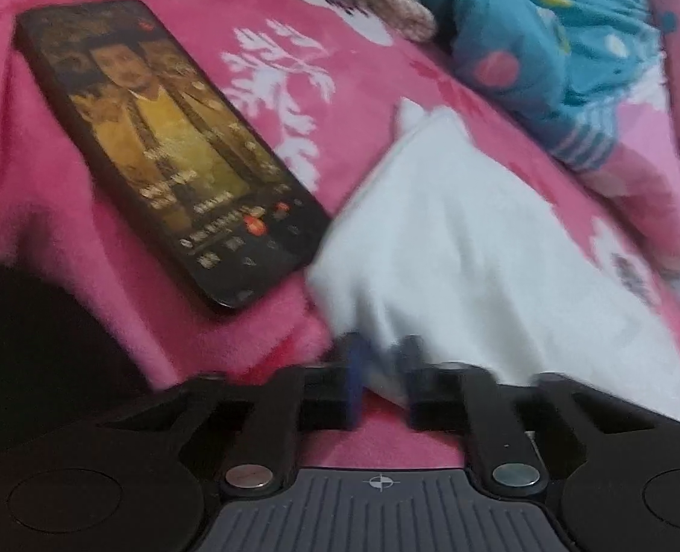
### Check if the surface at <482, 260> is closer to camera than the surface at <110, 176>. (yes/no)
no

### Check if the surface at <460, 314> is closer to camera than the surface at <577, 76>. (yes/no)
yes

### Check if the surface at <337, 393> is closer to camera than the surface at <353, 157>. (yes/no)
yes

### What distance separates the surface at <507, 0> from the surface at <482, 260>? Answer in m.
0.47 m

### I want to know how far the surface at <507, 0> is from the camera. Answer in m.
0.48 m

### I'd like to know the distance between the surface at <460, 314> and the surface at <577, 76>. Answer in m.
0.64 m

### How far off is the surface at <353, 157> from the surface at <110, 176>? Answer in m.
0.13 m

